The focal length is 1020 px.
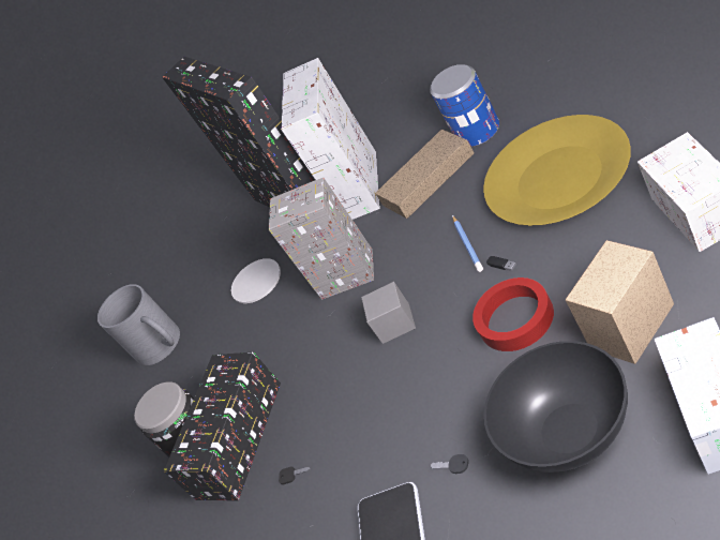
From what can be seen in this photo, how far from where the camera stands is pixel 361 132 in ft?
5.44

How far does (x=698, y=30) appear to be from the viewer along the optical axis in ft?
5.01

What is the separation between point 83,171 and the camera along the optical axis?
6.981 ft

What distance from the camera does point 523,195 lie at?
1461mm

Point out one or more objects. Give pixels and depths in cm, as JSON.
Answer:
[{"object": "bowl", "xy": [556, 406], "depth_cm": 119.6}, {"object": "key", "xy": [453, 464], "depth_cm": 121.1}, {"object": "box", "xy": [239, 126], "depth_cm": 150.6}]

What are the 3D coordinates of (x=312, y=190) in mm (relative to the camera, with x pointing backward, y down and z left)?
(-1432, -111, 67)

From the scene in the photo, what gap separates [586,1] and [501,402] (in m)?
0.82

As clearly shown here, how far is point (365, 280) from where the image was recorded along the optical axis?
149.3 cm

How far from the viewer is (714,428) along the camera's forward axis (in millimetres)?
1006

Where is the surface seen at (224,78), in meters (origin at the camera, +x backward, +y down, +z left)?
(-1.494, -0.278, 0.197)

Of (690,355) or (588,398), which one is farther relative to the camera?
(588,398)

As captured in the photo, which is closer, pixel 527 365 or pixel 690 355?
pixel 690 355

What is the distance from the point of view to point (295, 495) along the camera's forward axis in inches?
51.07

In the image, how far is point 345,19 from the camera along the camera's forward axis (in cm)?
204.3

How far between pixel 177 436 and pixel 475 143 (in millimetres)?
629

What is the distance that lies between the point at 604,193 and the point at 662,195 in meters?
0.11

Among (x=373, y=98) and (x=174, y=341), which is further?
(x=373, y=98)

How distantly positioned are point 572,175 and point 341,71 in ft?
2.07
